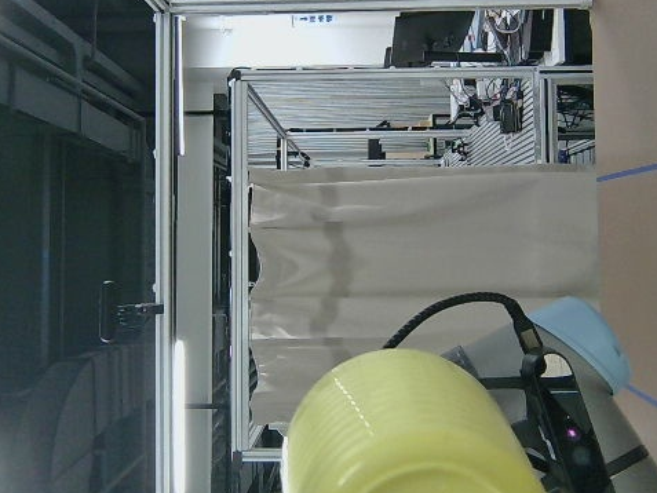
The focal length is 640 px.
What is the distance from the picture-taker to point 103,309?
1326 millimetres

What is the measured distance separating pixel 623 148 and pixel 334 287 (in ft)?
3.288

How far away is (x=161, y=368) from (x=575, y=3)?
3.824 ft

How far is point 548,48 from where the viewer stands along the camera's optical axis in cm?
197.6

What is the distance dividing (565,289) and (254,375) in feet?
3.243

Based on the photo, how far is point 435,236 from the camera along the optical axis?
6.294 feet

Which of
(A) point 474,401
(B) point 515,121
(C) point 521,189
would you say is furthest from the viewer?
(B) point 515,121

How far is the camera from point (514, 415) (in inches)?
15.53

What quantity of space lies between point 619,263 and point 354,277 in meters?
0.886

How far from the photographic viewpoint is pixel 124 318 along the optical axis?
1373 millimetres

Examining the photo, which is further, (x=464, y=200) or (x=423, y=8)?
(x=464, y=200)

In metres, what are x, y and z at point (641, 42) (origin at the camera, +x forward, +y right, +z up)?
(1.078, 0.545, 0.356)

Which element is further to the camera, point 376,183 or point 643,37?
point 376,183

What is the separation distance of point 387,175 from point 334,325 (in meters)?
0.489

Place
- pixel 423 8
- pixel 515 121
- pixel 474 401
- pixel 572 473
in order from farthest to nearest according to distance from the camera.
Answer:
pixel 515 121, pixel 423 8, pixel 572 473, pixel 474 401

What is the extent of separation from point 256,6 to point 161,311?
685 mm

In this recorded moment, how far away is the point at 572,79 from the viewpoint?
1.896 metres

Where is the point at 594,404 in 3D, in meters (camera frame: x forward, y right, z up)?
(0.404, 0.168, -0.100)

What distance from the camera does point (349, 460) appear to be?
210 mm

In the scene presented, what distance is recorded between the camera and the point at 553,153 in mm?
1909

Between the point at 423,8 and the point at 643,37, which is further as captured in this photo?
the point at 423,8

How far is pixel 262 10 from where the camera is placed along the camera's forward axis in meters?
1.355

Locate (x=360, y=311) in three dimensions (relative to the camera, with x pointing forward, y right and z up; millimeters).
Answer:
(1961, 97, -200)
